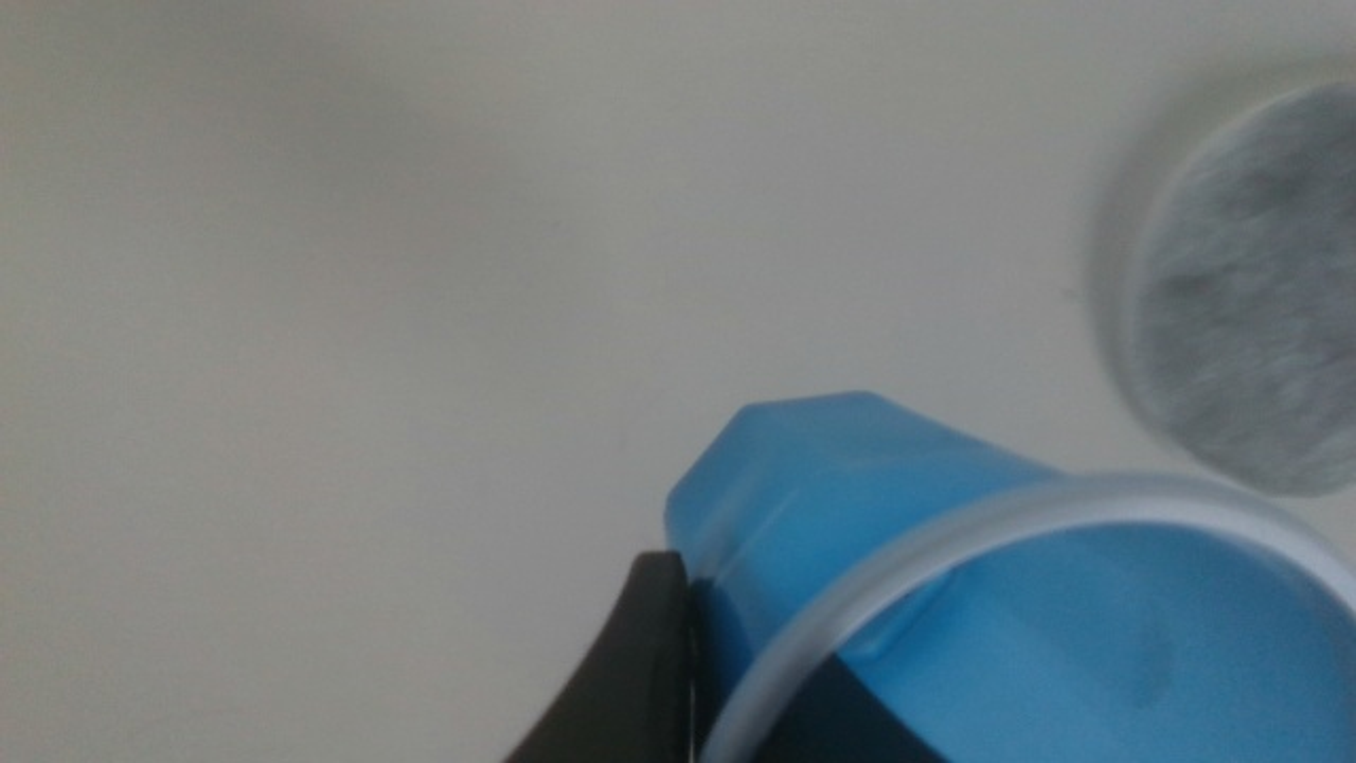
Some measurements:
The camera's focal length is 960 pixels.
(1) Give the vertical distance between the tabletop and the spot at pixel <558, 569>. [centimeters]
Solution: Its height is 0.0 centimetres.
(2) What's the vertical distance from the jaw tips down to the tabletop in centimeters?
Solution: I'd estimate 8.9 centimetres.
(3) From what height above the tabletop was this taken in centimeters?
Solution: The camera is at 20.2 centimetres.
